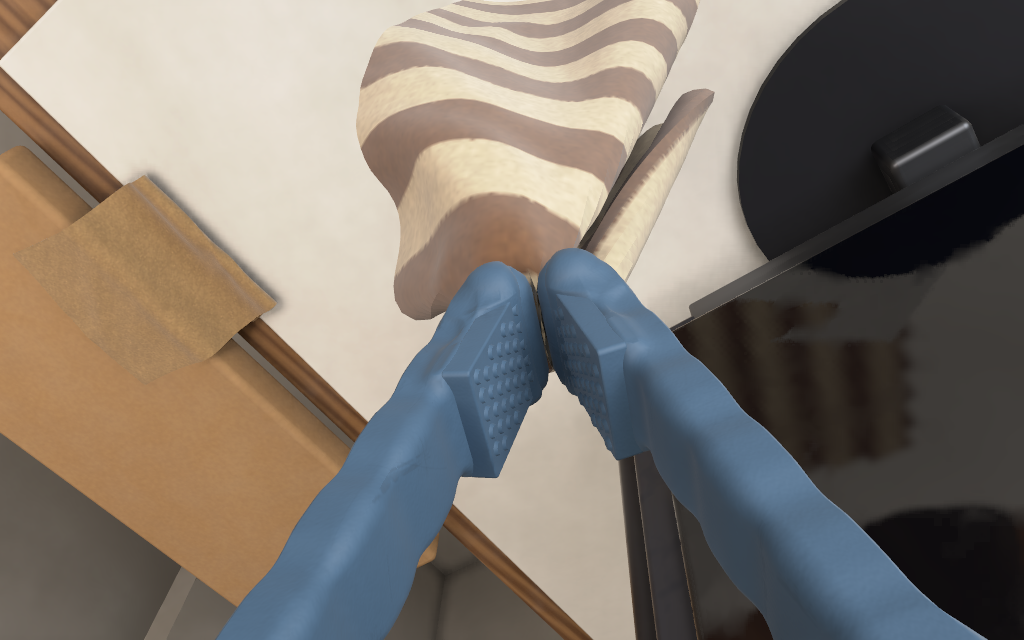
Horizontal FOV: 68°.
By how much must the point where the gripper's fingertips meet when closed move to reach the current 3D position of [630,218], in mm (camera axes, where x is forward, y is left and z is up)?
(58, -29, 30)

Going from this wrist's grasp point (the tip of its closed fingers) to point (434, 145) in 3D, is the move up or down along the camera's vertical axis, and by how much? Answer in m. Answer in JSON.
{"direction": "up", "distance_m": 0.048}

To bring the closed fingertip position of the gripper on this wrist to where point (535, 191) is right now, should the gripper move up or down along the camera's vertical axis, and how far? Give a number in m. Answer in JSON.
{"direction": "up", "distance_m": 0.031}

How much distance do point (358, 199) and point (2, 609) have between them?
1278 mm

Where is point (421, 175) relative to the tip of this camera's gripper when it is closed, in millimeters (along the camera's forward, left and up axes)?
(41, 33, 40)

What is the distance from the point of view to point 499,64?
0.898 ft

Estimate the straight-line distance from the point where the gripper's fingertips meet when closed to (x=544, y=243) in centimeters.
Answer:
1.7

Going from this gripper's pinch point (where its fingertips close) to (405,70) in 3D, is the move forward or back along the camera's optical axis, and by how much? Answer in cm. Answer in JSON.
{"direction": "forward", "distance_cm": 7.4}

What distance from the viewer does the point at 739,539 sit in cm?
10.3

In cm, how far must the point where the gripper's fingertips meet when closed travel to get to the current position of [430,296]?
3.9

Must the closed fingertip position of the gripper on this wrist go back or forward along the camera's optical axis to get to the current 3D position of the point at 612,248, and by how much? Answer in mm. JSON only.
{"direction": "forward", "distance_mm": 44}

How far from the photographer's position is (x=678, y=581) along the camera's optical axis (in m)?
0.429

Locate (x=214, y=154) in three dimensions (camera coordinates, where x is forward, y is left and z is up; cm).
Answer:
(63.5, 24.9, 13.9)

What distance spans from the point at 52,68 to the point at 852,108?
0.628 metres

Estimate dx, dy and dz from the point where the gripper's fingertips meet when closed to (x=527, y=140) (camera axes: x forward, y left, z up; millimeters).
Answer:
(37, 3, 50)

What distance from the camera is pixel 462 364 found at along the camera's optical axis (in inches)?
5.48

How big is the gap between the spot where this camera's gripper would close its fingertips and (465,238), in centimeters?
2.8

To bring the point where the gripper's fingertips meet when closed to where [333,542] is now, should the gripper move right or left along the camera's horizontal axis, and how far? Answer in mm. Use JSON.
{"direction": "left", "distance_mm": 32}

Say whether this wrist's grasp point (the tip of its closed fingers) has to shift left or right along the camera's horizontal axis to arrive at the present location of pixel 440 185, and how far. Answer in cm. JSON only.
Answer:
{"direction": "left", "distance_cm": 2.6}

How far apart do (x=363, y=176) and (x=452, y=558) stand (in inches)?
61.46
